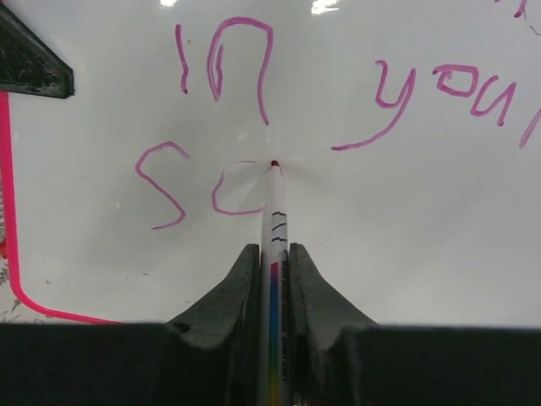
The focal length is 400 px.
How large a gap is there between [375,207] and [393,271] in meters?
0.053

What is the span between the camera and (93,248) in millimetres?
225

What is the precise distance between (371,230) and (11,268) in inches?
8.22

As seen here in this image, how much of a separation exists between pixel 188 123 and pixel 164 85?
0.019 meters

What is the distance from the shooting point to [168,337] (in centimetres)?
3.3

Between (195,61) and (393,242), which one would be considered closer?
(195,61)

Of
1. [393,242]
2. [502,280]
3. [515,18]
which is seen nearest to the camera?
[515,18]

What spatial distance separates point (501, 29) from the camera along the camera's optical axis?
16.0 centimetres

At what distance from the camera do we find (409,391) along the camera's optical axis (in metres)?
0.030

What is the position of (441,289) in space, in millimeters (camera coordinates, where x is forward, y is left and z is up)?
(251, -109, -55)

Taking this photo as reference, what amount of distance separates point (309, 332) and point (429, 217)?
0.167m

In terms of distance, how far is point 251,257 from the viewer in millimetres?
125

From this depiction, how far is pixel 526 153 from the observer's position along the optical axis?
0.194 metres

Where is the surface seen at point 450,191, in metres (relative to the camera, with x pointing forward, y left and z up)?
(0.206, -0.094, 0.006)

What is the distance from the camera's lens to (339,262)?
0.770 ft

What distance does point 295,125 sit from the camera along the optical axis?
184 mm

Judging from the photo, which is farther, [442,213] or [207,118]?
[442,213]

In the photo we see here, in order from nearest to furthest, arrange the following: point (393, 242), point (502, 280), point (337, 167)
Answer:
point (337, 167), point (393, 242), point (502, 280)

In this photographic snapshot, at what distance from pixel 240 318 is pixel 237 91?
119mm

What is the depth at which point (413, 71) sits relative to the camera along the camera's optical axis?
0.556 feet

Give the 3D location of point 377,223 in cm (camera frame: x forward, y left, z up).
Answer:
(21.8, -5.9, -1.1)

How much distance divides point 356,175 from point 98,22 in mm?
132

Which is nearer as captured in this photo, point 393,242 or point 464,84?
point 464,84
